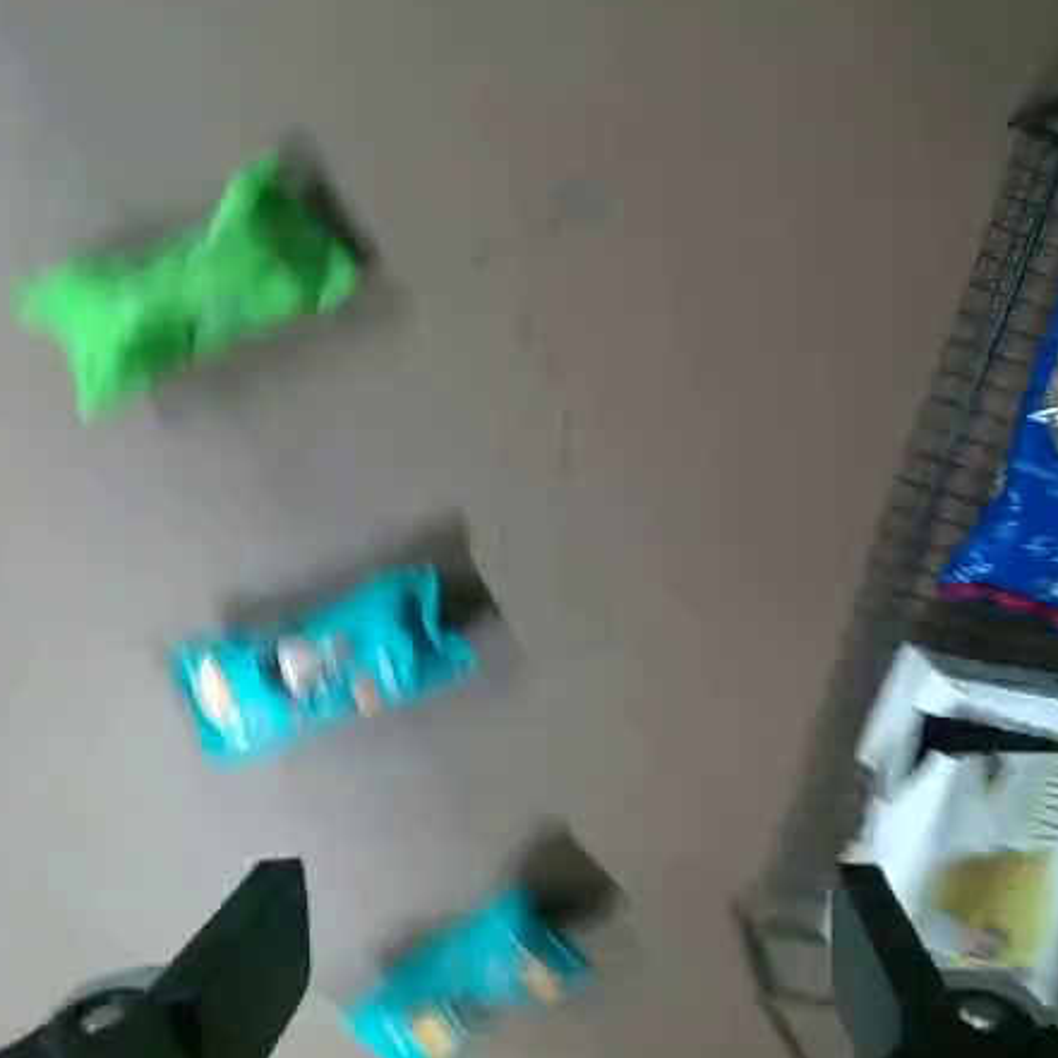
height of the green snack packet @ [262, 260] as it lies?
About 0.042 m.
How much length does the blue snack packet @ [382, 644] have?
About 0.113 m.
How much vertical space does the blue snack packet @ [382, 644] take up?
About 0.038 m.
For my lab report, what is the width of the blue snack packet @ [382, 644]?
About 0.049 m.
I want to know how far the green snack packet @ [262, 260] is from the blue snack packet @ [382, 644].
About 0.164 m.
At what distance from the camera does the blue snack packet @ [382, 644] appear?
About 0.402 m.
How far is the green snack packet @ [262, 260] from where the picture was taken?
About 0.362 m.
